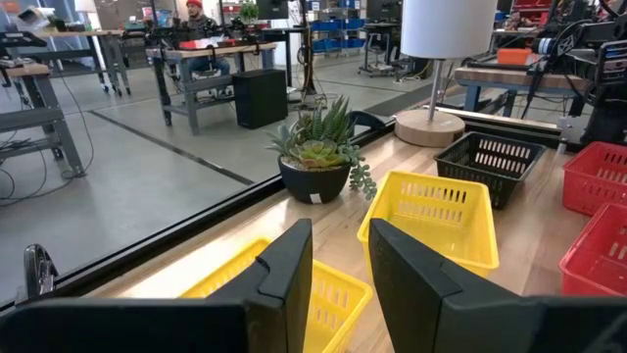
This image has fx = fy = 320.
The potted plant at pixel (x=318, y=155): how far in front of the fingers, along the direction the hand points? Around 30.9cm to go.
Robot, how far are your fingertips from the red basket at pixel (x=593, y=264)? Something like 34.3cm.
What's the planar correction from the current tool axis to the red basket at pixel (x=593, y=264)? Move the gripper 26.7cm right and 13.2cm down.
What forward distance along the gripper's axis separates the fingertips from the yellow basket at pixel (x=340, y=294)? Around 9.8cm forward.
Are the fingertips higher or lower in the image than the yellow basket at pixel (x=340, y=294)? In the image, the fingertips appear higher than the yellow basket at pixel (x=340, y=294).
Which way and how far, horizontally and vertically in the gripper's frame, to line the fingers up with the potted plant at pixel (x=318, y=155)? The gripper should go 0.7cm left and 5.8cm down.
